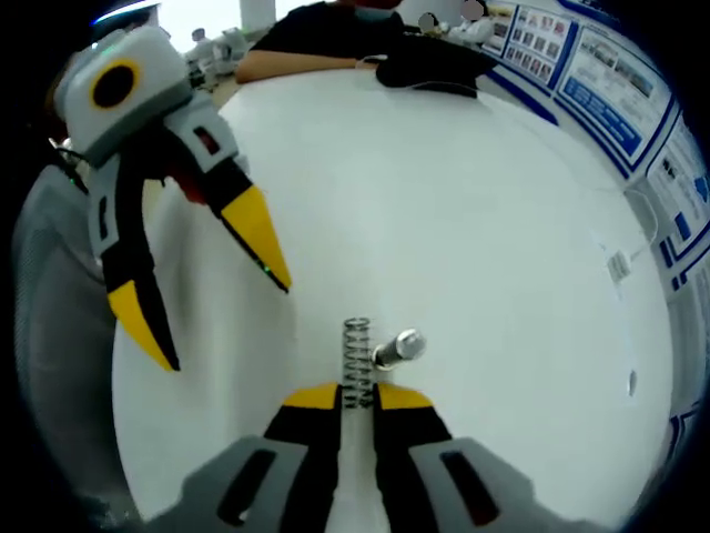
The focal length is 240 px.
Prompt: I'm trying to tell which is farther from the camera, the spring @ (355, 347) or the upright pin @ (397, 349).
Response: The spring

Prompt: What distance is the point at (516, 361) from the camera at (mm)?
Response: 135 mm

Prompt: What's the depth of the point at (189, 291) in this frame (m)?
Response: 0.142 m

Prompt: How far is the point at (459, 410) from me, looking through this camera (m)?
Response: 0.120 m

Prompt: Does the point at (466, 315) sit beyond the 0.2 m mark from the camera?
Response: No

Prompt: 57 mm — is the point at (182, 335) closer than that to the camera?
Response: No

